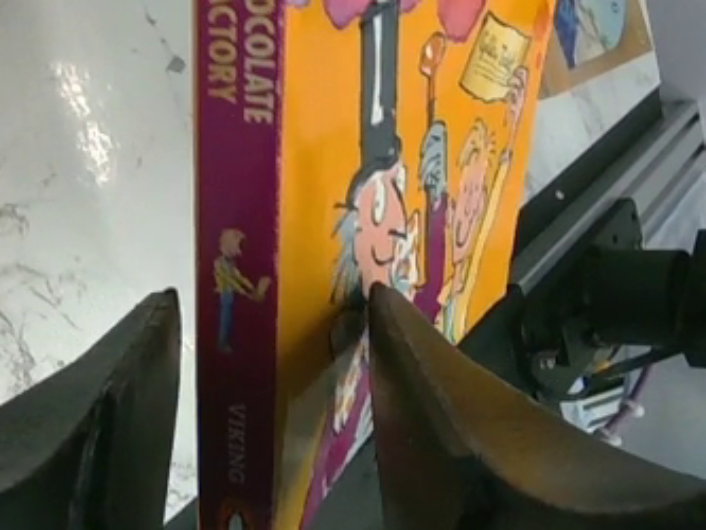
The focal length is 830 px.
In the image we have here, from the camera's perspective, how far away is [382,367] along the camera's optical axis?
122 mm

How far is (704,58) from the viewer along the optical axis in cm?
76.6

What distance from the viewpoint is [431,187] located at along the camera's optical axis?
0.167 meters

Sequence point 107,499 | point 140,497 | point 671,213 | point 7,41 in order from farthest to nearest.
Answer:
point 671,213 > point 7,41 > point 140,497 > point 107,499

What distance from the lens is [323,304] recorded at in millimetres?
133

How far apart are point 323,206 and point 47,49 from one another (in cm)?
18.3

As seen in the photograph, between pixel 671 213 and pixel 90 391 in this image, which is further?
pixel 671 213

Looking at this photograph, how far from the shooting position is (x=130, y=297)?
29.5 cm

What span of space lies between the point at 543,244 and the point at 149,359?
45.9 centimetres

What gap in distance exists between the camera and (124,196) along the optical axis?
0.292m

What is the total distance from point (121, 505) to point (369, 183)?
0.070 metres

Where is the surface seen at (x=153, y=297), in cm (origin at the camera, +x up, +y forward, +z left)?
(-0.5, 13.3, 3.2)

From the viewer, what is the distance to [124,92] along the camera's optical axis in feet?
0.955

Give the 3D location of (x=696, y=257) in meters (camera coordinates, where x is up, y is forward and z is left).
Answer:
(0.005, 0.509, -0.202)

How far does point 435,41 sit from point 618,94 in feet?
1.769

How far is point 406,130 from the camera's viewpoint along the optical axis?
149 millimetres

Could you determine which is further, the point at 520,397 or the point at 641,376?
the point at 641,376

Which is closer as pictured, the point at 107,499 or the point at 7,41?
the point at 107,499

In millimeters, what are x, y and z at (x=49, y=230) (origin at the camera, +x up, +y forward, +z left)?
(12, 269, 101)

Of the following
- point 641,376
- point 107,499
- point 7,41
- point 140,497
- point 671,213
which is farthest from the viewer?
point 671,213

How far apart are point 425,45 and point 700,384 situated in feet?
2.275

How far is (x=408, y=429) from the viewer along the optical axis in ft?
0.331

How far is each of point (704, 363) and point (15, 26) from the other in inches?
16.66
